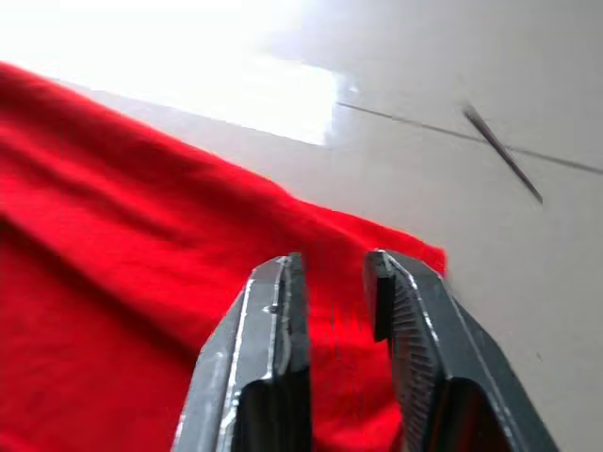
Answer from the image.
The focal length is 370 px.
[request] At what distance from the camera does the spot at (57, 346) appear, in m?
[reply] about 0.135 m
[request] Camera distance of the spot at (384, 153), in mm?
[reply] about 185 mm
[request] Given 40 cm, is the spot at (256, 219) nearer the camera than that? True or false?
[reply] true
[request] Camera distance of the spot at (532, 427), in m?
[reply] about 0.053 m
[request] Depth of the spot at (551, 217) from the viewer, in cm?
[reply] about 16.7 cm
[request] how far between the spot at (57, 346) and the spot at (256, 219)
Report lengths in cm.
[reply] about 8.8 cm
